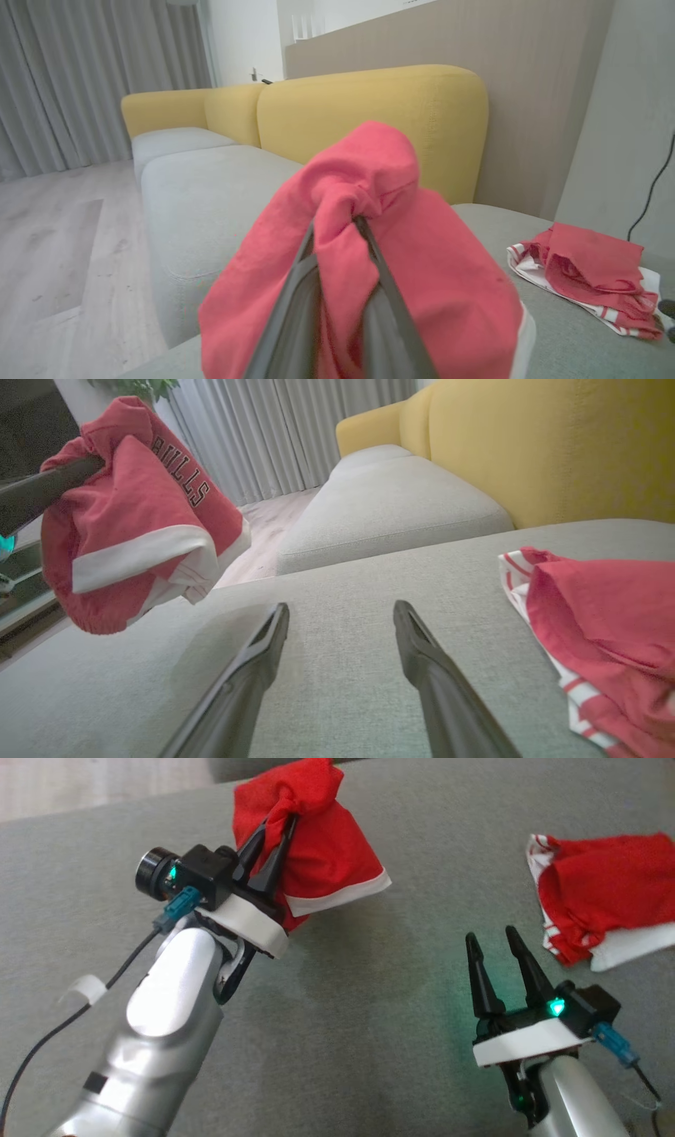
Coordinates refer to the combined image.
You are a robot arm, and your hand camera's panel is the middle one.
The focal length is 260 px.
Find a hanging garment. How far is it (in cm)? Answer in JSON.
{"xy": [143, 516], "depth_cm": 17.6}
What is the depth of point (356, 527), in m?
0.60
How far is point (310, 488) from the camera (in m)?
3.44
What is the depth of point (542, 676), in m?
0.17
